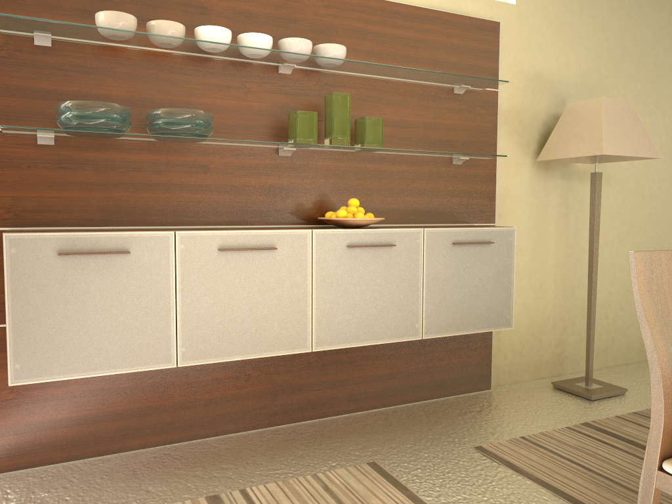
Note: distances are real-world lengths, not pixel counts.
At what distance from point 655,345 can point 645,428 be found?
1791 millimetres

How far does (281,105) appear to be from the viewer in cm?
292

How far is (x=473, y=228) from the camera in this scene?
121 inches

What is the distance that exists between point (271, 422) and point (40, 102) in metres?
1.85

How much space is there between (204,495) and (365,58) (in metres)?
2.26

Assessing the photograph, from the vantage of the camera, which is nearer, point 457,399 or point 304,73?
point 304,73

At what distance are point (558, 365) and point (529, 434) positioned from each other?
116 centimetres

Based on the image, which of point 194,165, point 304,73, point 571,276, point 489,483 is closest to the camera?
point 489,483

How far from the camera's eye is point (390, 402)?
10.9ft

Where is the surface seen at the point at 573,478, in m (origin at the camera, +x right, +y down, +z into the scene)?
(1.00, 0.95, 2.45)

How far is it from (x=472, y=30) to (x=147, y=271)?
2335 mm

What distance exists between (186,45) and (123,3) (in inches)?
13.7

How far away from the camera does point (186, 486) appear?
2368 millimetres

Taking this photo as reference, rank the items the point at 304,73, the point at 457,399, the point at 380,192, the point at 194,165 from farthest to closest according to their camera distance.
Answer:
the point at 457,399, the point at 380,192, the point at 304,73, the point at 194,165

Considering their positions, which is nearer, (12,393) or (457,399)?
(12,393)

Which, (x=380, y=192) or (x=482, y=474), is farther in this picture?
(x=380, y=192)

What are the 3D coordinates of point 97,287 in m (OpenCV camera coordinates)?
(-0.93, 0.14, 2.27)

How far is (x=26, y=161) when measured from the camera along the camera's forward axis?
7.98ft

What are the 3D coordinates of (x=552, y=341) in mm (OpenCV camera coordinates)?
(1462, 604, 3923)

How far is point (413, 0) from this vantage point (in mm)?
3260

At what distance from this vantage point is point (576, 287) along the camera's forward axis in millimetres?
3990

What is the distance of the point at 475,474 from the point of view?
249 cm

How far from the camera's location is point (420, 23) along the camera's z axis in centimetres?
324
